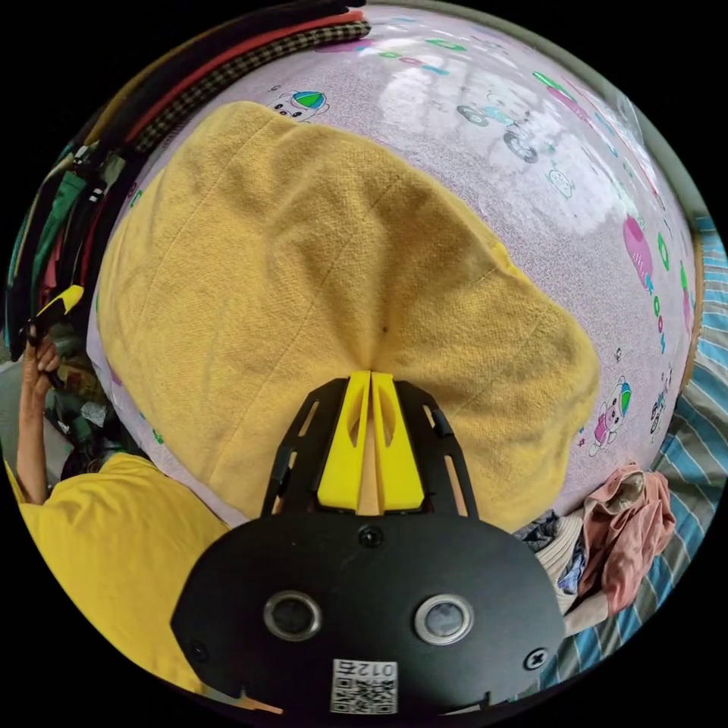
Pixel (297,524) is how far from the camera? 1.8 inches
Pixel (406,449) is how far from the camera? 3.0 inches
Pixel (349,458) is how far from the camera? 2.8 inches
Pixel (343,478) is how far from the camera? 2.6 inches
